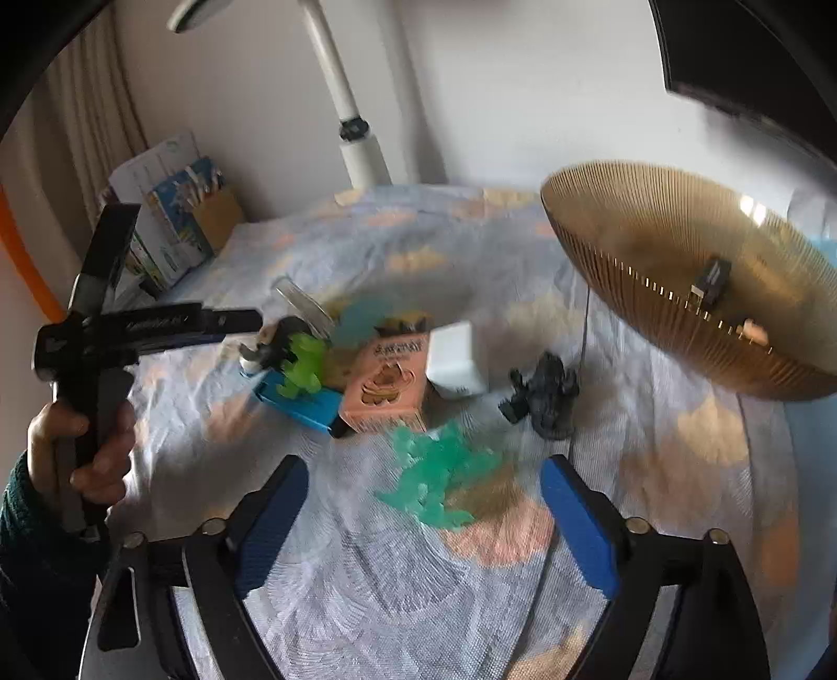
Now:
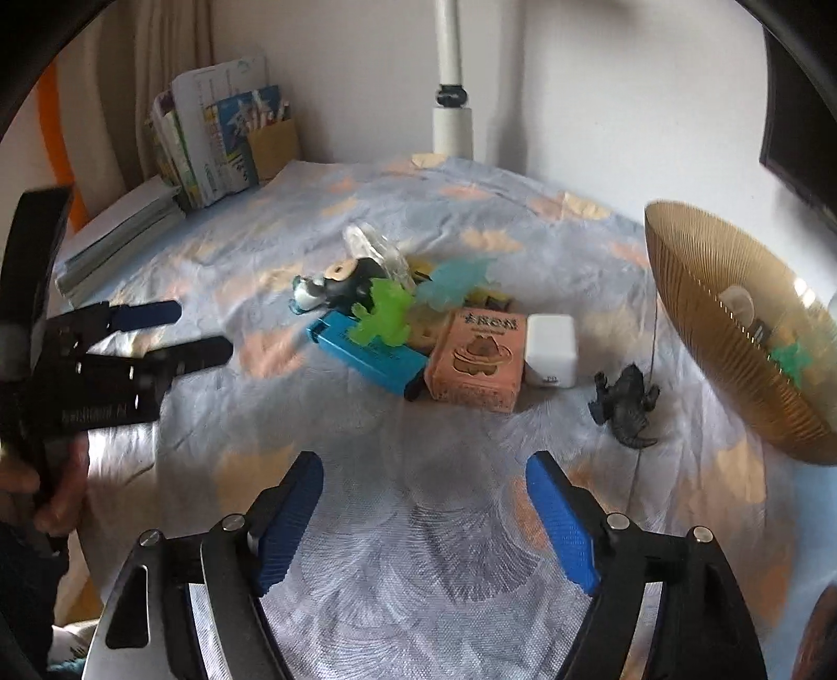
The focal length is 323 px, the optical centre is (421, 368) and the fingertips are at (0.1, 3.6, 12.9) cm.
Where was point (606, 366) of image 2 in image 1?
[531, 359]
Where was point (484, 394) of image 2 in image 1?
[393, 420]
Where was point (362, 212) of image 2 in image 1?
[296, 265]
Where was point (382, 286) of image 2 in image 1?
[297, 341]
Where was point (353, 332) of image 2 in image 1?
[283, 387]
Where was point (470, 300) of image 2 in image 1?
[385, 330]
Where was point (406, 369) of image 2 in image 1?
[329, 410]
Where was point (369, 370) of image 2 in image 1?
[301, 418]
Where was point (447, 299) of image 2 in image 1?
[358, 336]
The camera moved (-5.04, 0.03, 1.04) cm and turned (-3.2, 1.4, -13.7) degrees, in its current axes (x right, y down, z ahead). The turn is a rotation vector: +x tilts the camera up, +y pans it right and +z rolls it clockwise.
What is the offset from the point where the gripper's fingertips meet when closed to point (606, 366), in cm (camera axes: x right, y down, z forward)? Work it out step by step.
Same point in image 1: (531, 359)
Lens distortion: too large to triangulate
Depth ≈ 16.7 cm
Right of the camera ≈ 10.8 cm
Down from the camera ≈ -0.1 cm
Offset = (right, down, depth) - fingertips = (10.8, -0.1, 16.7) - (0.1, 3.6, 12.9) = (10.7, -3.7, 3.8) cm
Would the fingertips close on that exact spot? no
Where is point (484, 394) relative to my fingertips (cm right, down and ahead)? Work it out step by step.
Same point in image 1: (393, 420)
Lens distortion: small
With the camera's turn undone = (393, 420) rotated by (3.2, -1.4, 13.7) degrees = (376, 393)
Shift in x = 376 - 484 = -108 px
Pixels from centre = 376 - 421 = -45 px
Depth = (focal length × move right - pixels from centre × move ahead) / shift = (323 × (-5.04) - (-45) × 1.04) / (-108) = (-1627.92 - (-46.8)) / (-108) = -1581.12 / (-108) = 14.6 cm
Right of the camera = (x - centre x) × depth / focal length = (484 - 421) × 14.6 / 323 = 2.8 cm
Down from the camera = (y - centre y) × depth / focal length = (394 - 368) × 14.6 / 323 = 1.2 cm
Offset = (right, down, depth) - fingertips = (2.8, 1.2, 14.6) - (0.1, 3.6, 12.9) = (2.7, -2.4, 1.7) cm
Would the fingertips close on that exact spot? no
